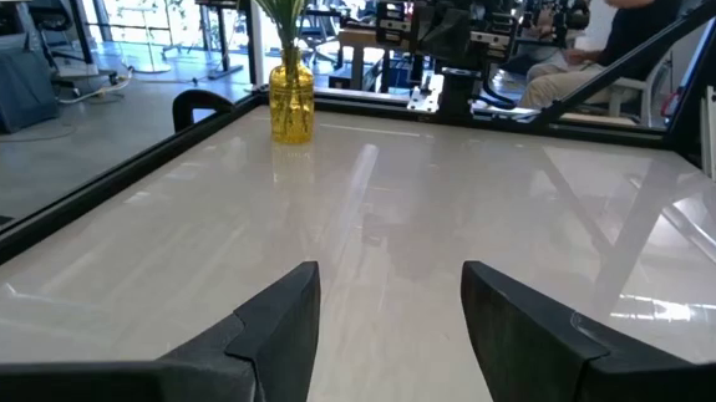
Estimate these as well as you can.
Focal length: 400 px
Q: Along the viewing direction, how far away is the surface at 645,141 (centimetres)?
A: Maybe 67.9 centimetres.
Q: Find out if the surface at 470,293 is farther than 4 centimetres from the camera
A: yes
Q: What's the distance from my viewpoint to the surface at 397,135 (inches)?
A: 26.3 inches, roughly.
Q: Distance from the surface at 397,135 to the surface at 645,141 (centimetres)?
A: Approximately 41.9 centimetres.
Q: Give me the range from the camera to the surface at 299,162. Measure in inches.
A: Estimated at 21.7 inches.
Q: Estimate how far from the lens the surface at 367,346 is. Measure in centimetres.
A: About 27.4 centimetres from the camera.
